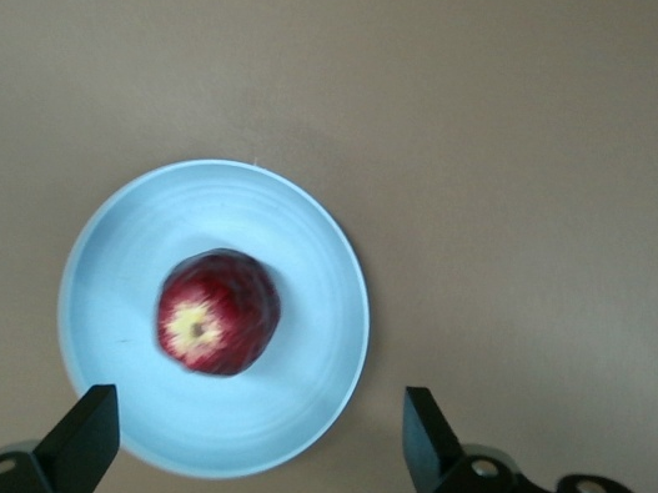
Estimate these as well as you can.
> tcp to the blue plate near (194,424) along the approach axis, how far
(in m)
0.151 m
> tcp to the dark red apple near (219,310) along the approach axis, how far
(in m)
0.077 m
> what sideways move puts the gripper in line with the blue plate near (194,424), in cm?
left 5.5 cm
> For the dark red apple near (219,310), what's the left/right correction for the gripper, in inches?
left 1.0 in
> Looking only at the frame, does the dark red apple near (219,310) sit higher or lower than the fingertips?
higher
